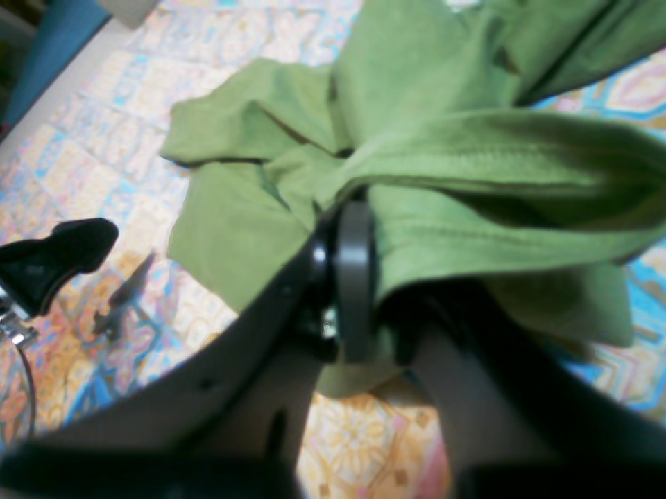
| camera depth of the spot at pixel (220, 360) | 0.065 m |
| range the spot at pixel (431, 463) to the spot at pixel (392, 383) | 0.047 m |
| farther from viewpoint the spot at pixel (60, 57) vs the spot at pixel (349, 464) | the spot at pixel (60, 57) |
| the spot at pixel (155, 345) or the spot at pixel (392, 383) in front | the spot at pixel (392, 383) |
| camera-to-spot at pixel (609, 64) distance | 0.202 m |
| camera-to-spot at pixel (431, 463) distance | 0.198 m |
